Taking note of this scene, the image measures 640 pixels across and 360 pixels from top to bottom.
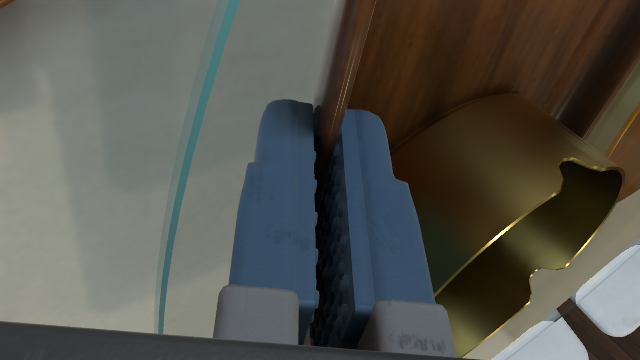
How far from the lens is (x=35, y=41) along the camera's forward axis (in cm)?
18.9

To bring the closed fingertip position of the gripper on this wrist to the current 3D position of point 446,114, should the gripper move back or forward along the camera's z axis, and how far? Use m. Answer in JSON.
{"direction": "forward", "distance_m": 0.018}

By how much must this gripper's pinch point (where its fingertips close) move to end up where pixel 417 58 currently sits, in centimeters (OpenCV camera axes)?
(2.5, -2.6, -0.2)

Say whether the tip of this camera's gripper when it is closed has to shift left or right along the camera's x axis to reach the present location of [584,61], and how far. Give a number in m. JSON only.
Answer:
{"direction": "right", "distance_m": 0.092}

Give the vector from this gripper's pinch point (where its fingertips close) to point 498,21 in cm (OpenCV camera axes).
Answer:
(4.8, -3.7, 0.7)

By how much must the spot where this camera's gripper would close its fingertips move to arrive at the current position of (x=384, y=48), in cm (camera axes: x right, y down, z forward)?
(1.6, -2.6, -1.1)

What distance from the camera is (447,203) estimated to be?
13.6cm

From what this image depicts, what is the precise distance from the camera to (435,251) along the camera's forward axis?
0.436ft

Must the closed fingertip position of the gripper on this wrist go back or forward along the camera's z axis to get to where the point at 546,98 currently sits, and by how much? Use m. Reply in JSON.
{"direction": "forward", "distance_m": 0.056}

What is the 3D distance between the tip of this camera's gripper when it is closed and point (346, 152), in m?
0.03

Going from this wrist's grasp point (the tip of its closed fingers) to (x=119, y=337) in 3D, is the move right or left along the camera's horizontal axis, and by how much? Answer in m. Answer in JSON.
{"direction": "left", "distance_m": 0.021}

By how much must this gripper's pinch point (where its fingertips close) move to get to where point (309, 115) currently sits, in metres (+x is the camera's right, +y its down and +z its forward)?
(0.000, -0.010, -0.017)

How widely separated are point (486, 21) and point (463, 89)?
0.02 metres

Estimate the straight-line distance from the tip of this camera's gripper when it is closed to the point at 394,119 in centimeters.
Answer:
2.7

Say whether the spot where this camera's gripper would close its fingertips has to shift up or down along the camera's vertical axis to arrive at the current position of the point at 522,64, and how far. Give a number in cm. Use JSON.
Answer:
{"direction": "up", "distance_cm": 3.1}

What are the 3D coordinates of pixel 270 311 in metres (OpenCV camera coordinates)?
(-0.007, 0.018, 0.076)

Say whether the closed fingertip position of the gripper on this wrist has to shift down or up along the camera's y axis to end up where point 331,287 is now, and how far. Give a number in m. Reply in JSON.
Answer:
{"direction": "down", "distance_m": 0.023}

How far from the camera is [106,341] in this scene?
63 millimetres

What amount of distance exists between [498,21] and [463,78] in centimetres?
1.7

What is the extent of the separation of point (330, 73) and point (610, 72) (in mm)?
129
